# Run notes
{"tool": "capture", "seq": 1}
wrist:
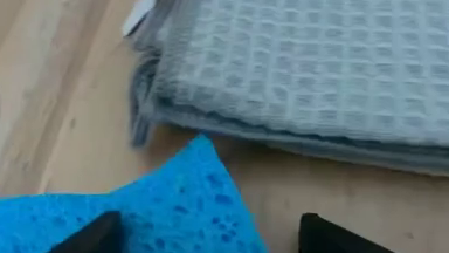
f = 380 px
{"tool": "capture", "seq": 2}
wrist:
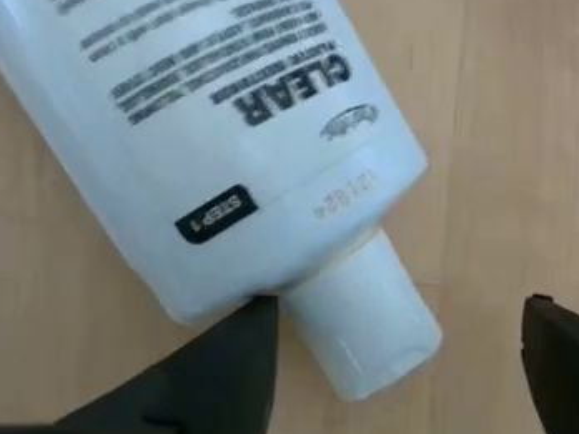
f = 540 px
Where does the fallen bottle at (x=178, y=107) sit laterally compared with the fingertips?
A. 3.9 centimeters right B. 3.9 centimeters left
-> B
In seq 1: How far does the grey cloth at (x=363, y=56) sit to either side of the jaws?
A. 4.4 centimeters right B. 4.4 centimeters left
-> A
